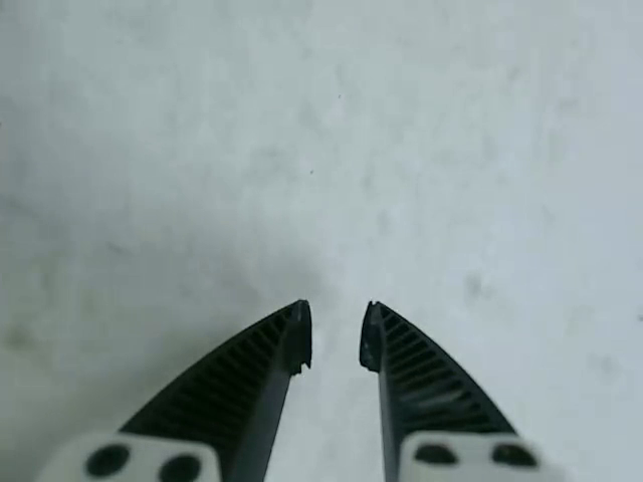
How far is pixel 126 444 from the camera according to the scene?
0.078 meters

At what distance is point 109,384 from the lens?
144 mm

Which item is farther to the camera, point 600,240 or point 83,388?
point 600,240

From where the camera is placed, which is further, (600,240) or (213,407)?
(600,240)

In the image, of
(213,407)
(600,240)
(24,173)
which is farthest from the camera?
(600,240)

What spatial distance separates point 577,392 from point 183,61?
0.218 m

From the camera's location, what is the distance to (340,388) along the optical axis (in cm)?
17.0

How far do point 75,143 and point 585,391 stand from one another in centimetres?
23.5

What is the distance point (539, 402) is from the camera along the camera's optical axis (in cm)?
20.6

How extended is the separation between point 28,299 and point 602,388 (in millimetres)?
241

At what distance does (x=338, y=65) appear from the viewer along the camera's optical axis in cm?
17.0

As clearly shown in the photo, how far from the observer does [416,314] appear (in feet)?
0.594

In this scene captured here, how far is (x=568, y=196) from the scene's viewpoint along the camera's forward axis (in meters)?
0.210

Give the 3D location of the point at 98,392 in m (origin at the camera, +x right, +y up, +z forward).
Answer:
(-0.074, -0.047, 0.143)

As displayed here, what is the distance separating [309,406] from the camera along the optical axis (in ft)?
0.545

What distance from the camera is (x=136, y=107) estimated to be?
0.149m

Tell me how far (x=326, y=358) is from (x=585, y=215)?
14.0 cm

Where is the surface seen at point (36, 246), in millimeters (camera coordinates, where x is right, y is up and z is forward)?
(-91, -2, 140)

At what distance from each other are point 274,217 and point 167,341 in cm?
5.5

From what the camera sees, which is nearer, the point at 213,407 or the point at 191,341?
the point at 213,407

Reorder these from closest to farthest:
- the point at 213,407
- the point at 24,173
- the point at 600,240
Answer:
the point at 213,407, the point at 24,173, the point at 600,240

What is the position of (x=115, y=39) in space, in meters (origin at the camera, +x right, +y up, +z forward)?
(-0.071, 0.066, 0.148)

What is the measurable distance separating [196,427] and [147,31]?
0.129m
